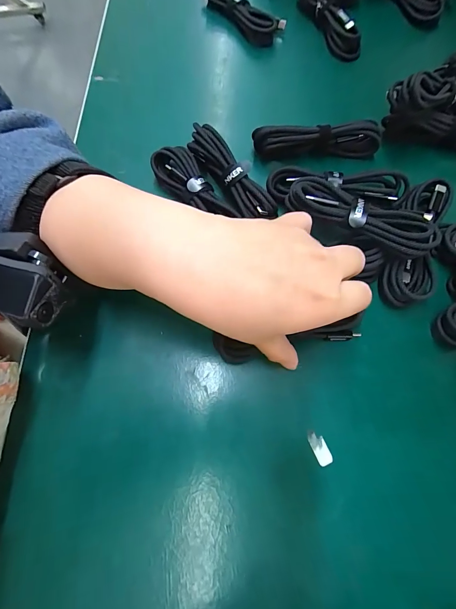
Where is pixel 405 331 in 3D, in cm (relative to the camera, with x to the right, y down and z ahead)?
(13.9, 2.1, 23.5)

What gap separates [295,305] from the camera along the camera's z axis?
0.15 metres

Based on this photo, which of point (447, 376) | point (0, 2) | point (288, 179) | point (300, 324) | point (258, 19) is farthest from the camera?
point (0, 2)

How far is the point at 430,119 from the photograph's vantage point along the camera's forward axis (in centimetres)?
26.9

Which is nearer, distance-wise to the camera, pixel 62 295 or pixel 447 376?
pixel 62 295

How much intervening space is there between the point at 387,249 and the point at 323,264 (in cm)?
10.2

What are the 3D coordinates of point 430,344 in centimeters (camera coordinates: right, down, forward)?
(15.7, 3.1, 23.2)

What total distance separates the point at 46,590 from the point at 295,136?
425mm

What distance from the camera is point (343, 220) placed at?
9.02 inches

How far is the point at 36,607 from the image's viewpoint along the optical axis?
0.23m

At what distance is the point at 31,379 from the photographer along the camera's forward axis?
21.8 centimetres

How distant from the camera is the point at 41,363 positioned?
0.725 ft

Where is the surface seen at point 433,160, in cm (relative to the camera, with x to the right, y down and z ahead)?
(20.4, -14.3, 29.8)

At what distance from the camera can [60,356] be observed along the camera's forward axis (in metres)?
0.22

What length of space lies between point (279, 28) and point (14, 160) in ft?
1.11

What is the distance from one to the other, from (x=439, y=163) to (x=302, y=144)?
148 mm

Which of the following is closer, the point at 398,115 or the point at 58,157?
the point at 58,157

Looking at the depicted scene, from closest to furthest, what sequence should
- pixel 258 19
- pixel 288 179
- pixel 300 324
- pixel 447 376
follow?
pixel 300 324 → pixel 447 376 → pixel 288 179 → pixel 258 19

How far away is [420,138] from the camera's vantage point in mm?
282

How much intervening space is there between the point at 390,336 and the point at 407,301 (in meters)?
0.03

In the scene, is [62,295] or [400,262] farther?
[400,262]

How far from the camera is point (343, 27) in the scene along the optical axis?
1.046 feet

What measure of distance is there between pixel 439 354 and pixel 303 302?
0.487 feet
